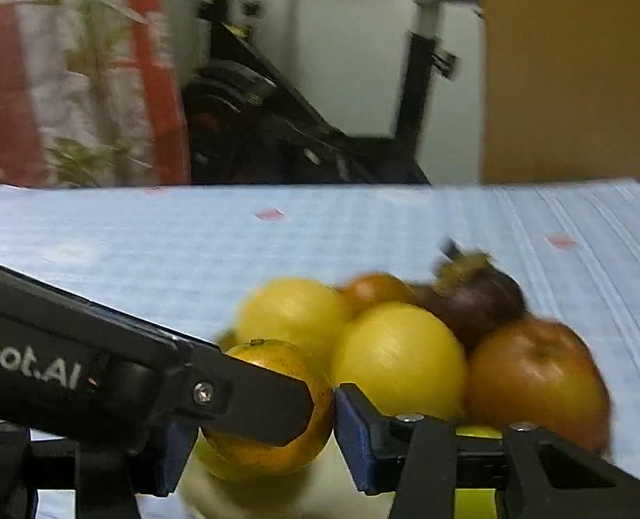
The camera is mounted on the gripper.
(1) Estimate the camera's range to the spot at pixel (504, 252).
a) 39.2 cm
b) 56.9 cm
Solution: a) 39.2 cm
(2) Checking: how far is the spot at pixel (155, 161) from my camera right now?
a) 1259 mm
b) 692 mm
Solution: a) 1259 mm
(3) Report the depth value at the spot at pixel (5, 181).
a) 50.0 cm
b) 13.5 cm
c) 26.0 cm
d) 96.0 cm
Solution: d) 96.0 cm
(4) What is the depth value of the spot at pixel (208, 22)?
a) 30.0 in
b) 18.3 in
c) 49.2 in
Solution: c) 49.2 in
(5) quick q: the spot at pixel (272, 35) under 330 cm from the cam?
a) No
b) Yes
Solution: b) Yes
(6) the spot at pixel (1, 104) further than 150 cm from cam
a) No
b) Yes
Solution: a) No
